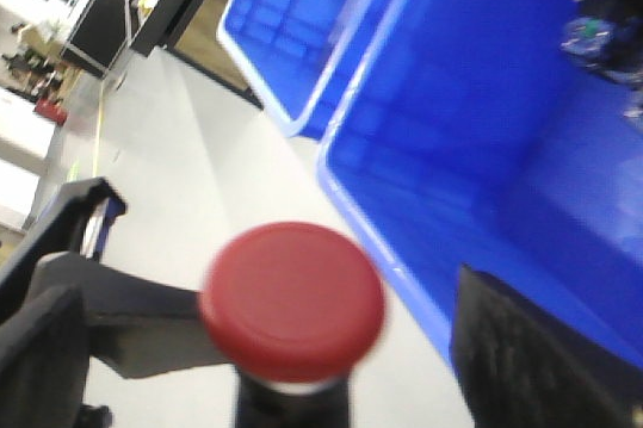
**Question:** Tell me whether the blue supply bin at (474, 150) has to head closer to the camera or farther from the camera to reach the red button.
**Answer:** closer

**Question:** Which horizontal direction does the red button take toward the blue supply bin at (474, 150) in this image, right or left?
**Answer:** right

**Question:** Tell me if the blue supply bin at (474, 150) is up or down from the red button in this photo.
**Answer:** up

